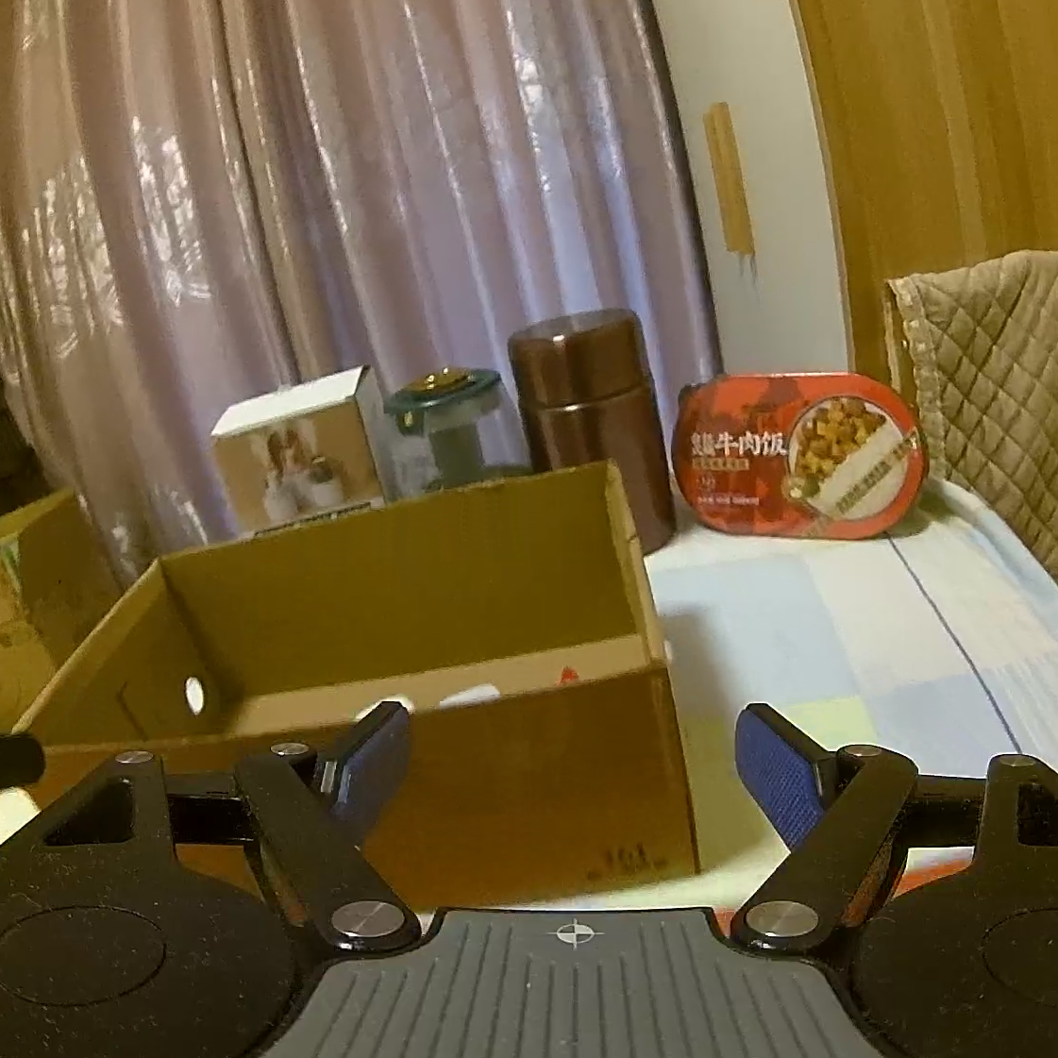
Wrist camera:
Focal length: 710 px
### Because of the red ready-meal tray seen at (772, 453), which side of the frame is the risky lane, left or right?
Right

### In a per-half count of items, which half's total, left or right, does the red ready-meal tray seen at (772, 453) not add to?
Left

